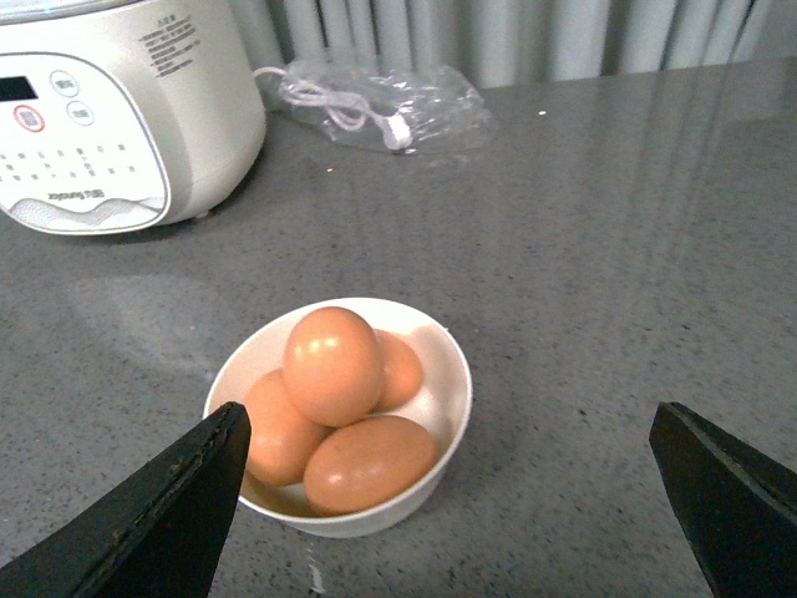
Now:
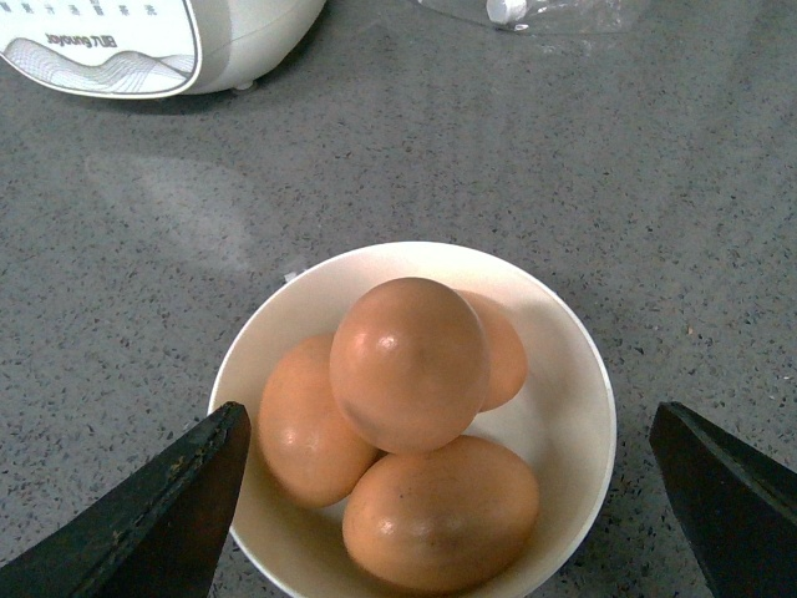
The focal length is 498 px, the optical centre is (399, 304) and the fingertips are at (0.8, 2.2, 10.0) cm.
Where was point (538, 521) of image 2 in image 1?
[433, 461]
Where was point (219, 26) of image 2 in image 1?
[183, 174]
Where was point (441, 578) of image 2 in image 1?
[368, 497]
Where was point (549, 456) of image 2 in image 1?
[445, 429]
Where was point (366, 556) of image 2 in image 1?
[319, 495]
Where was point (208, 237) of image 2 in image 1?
[184, 326]
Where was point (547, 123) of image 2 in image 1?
[434, 215]
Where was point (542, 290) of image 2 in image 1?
[423, 318]
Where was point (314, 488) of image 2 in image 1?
[282, 466]
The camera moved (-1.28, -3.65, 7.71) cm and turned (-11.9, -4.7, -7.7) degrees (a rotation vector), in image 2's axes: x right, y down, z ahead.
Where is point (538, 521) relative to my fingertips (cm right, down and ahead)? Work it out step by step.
Same point in image 1: (433, 461)
Lens distortion: small
Without the rotation = (433, 461) rotated by (11.9, 4.7, 7.7) degrees = (458, 359)
Parallax in y = 359 - 521 = -162 px
Pixels from centre = 359 - 304 = 55 px
Depth = (focal length * move down - pixels from centre * move ahead) / parallax = (498 * (-3.65) - 55 * 7.71) / (-162) = (-1817.7 - 424.05) / (-162) = -2241.75 / (-162) = 13.8 cm
Right of the camera = (x - centre x) * depth / focal length = (538 - 399) * 13.8 / 498 = 3.9 cm
Down from the camera = (y - centre y) * depth / focal length = (521 - 304) * 13.8 / 498 = 6.0 cm
Offset = (right, down, depth) - fingertips = (3.9, 6.0, 13.8) - (0.8, 2.2, 10.0) = (3.1, 3.8, 3.8) cm
Between the fingers? no
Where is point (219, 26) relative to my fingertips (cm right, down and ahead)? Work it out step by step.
Same point in image 1: (183, 174)
Lens distortion: small
Without the rotation = (183, 174) rotated by (11.9, 4.7, 7.7) degrees = (241, 34)
Parallax in x = 241 - 219 = 22 px
Pixels from centre = 241 - 399 = -158 px
Depth = (focal length * move right - pixels from centre * move ahead) / parallax = (498 * (-1.28) - (-158) * 7.71) / 22 = (-637.44 - (-1218.18)) / 22 = 580.74 / 22 = 26.4 cm
Right of the camera ≈ -9.7 cm
Down from the camera ≈ -14.9 cm
Offset = (right, down, depth) - fingertips = (-9.7, -14.9, 26.4) - (0.8, 2.2, 10.0) = (-10.5, -17.1, 16.4) cm
Between the fingers? no
